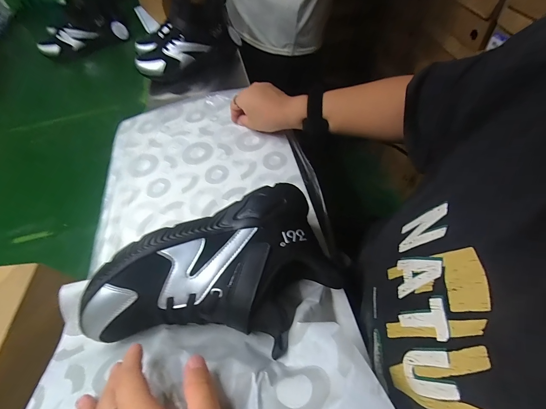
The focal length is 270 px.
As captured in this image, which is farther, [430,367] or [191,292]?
[191,292]

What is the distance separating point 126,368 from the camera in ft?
0.599

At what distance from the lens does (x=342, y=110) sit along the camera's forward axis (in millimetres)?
364

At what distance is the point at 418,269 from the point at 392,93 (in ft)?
0.788

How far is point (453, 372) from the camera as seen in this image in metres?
0.157

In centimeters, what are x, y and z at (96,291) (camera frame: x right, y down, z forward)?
(-15.2, 7.5, 23.2)

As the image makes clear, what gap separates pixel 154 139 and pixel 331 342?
405 millimetres

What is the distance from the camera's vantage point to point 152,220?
0.364 m

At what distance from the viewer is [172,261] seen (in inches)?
9.44

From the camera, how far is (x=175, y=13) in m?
0.579

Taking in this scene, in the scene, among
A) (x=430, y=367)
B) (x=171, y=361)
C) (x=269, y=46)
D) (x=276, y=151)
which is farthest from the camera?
(x=269, y=46)

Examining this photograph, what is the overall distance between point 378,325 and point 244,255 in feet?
0.414

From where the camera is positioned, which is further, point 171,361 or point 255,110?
point 255,110

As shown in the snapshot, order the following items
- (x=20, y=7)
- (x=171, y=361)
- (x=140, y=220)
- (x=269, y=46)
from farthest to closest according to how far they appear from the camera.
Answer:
1. (x=20, y=7)
2. (x=269, y=46)
3. (x=140, y=220)
4. (x=171, y=361)

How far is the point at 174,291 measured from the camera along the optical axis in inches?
9.35

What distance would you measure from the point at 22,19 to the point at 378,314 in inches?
53.62

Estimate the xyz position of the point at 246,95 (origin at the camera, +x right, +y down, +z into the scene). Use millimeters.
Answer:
(-38, -157, 392)

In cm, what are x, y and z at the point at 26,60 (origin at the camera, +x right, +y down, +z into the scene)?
(-86.1, -50.5, 94.2)

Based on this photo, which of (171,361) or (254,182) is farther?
(254,182)

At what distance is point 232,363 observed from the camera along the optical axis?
21.0cm

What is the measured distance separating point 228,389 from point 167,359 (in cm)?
6.3

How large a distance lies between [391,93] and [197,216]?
294 millimetres

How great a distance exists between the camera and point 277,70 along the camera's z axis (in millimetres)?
840
